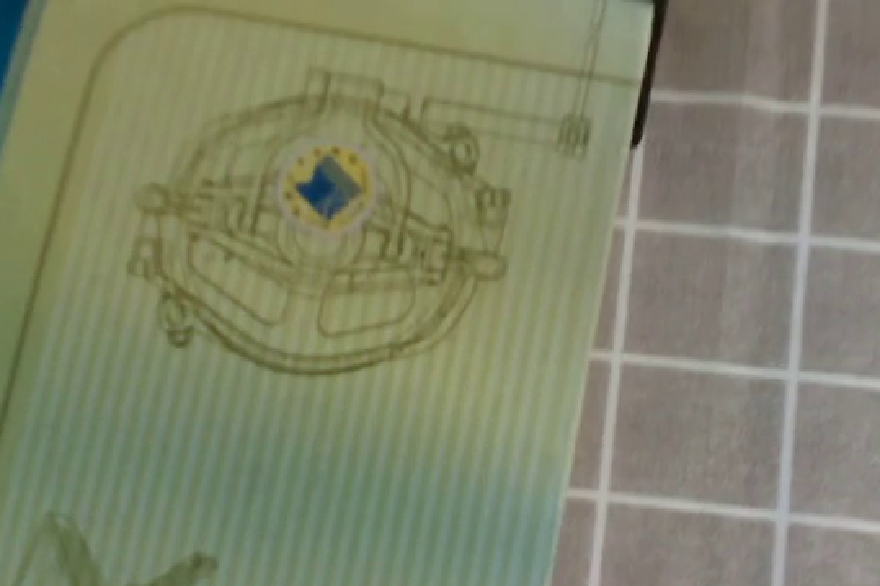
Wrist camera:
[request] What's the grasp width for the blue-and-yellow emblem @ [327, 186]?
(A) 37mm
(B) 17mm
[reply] (B)
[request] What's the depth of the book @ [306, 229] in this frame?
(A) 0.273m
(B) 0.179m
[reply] (B)
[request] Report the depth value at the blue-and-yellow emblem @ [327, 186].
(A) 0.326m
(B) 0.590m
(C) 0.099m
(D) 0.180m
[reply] (D)
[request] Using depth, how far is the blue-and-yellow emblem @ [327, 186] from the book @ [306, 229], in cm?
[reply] 0.9cm.
